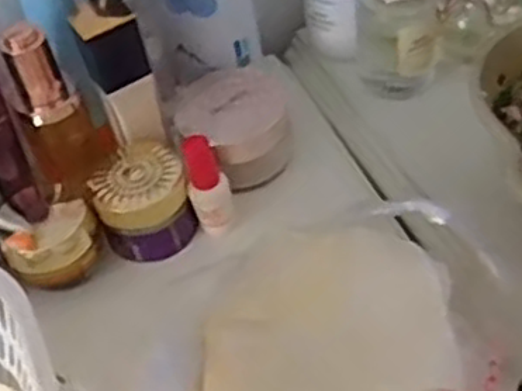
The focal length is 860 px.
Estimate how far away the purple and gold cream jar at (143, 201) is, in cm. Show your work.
Opposite edges: (124, 147), (166, 259)
Physical size ≈ 7.0 cm
Apparent size = √((166 - 124)² + (259 - 147)²) = 120 px
Depth = focal length · physical size / apparent size = 860 · 7.0 / 120 = 50.2 cm
